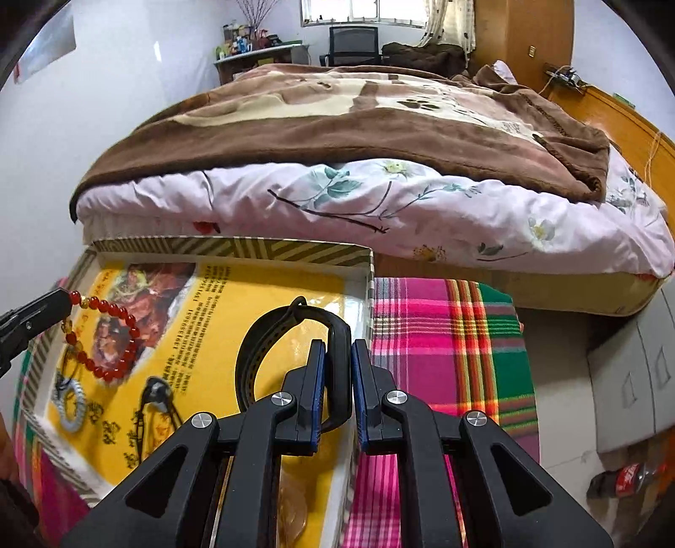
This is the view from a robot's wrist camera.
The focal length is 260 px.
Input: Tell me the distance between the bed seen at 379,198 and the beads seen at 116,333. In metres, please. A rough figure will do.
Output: 0.37 m
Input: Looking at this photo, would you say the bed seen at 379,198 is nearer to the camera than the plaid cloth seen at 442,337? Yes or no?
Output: No
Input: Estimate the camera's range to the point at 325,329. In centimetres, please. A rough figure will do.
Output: 17 cm
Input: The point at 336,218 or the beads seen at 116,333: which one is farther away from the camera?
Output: The point at 336,218
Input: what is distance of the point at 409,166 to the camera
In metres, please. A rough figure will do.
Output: 0.38 m
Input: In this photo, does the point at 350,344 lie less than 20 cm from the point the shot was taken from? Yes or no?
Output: Yes
